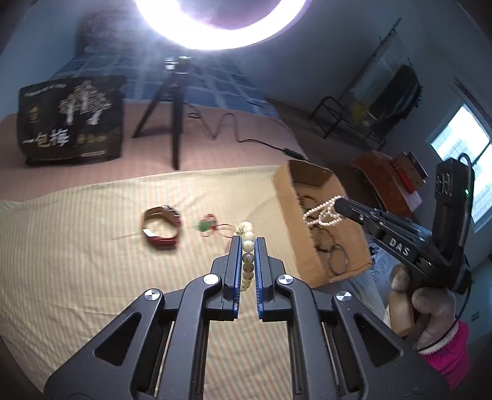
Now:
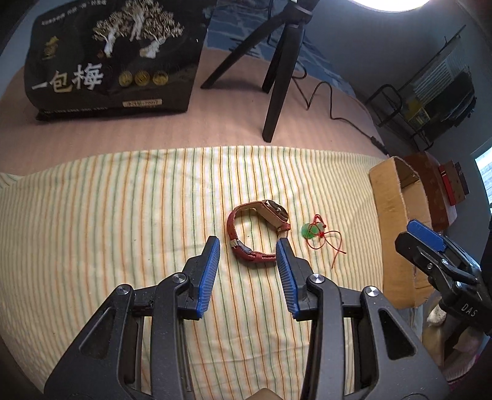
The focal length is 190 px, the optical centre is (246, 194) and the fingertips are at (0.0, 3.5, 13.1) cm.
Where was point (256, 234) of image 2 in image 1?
[162, 228]
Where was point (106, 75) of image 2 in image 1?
[70, 137]
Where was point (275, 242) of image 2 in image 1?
[175, 232]
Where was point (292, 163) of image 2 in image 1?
[191, 181]
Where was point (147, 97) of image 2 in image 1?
[96, 150]
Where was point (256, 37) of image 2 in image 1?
[157, 99]
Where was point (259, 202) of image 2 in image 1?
[159, 208]
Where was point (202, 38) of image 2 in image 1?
[123, 107]
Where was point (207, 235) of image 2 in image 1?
[130, 229]
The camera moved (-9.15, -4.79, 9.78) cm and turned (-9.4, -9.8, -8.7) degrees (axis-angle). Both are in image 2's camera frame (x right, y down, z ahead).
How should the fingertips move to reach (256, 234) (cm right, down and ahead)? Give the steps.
Match in image 1: (162, 228)
Lens distortion: too large to triangulate
Estimated depth ≈ 18.2 cm
Right of the camera = (x - centre x) × depth / focal length = (256 - 246) × 18.2 / 190 = 1.0 cm
Down from the camera = (y - centre y) × depth / focal length = (234 - 194) × 18.2 / 190 = 3.8 cm
From the fingertips = (right, down, depth) - fingertips = (1.0, 3.8, 18.2) - (0.0, 3.5, 13.1) = (1.0, 0.3, 5.1) cm
Is that point where the fingertips would close? no
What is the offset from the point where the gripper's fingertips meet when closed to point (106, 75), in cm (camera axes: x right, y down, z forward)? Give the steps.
Match in image 1: (70, 137)
Lens distortion: too large to triangulate
Estimated depth ≈ 12.7 cm
Right of the camera ≈ -14.6 cm
Down from the camera ≈ -12.3 cm
From the fingertips = (right, down, depth) - fingertips = (-14.6, -12.3, 12.7) - (0.0, 3.5, 13.1) = (-14.6, -15.8, -0.4) cm
Is that point where the fingertips would close? no
